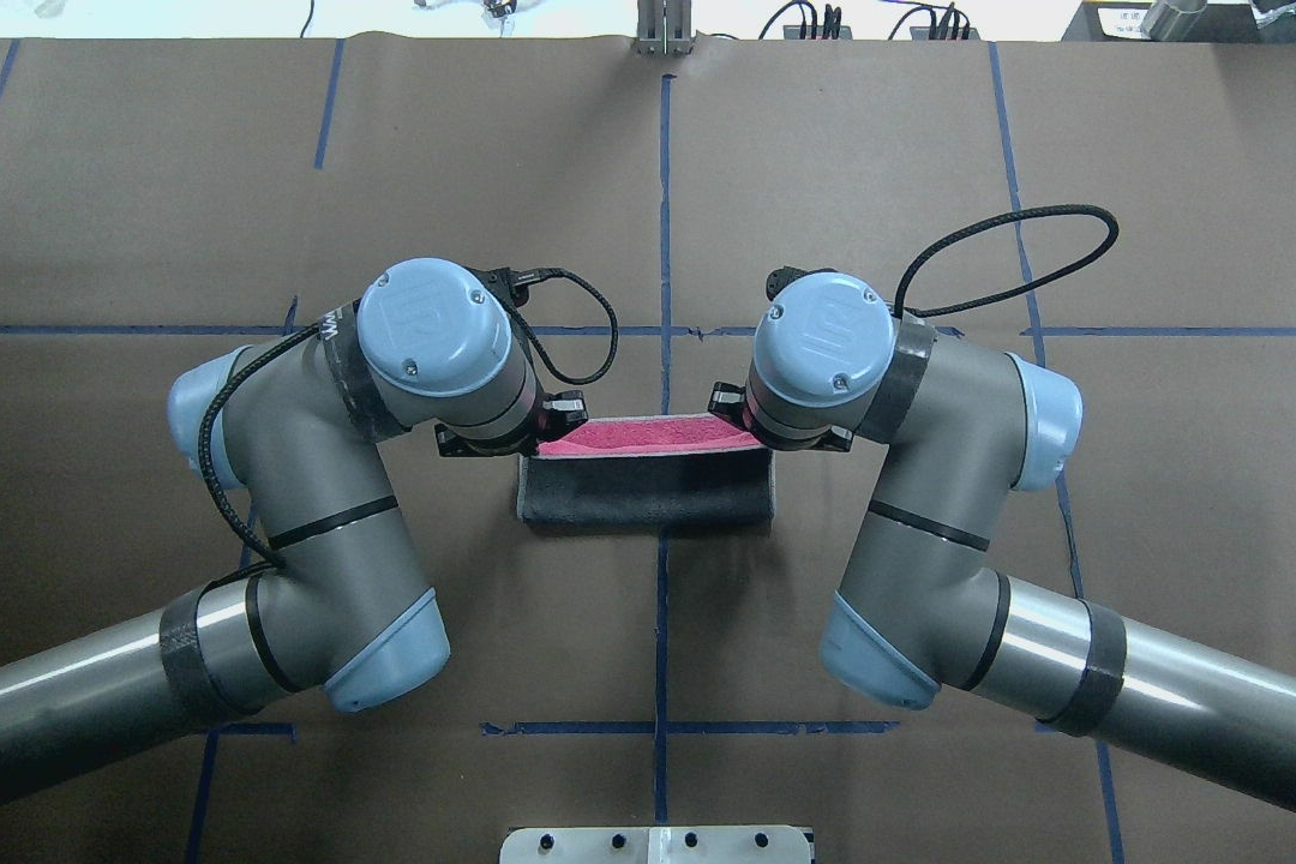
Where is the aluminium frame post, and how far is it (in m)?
(664, 27), 0.989 m
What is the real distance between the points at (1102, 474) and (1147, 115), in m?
0.469
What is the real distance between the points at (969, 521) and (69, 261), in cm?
98.1
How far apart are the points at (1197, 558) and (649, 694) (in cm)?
54.5
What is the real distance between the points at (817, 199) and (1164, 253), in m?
0.390
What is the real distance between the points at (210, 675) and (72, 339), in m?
0.626
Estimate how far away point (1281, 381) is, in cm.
88.5
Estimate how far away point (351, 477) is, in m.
0.483
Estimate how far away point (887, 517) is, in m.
0.499
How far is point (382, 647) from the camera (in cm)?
47.4
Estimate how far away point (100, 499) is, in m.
0.822
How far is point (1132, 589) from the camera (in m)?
0.800
